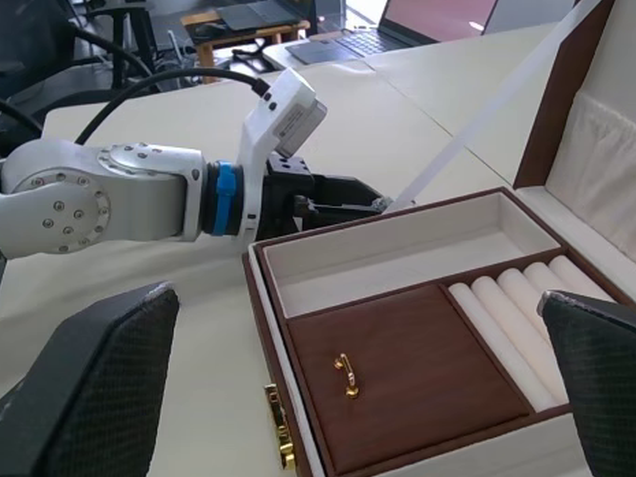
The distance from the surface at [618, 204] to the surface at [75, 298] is 0.332m.
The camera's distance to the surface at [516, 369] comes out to 0.213m.
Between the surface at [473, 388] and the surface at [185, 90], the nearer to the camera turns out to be the surface at [473, 388].
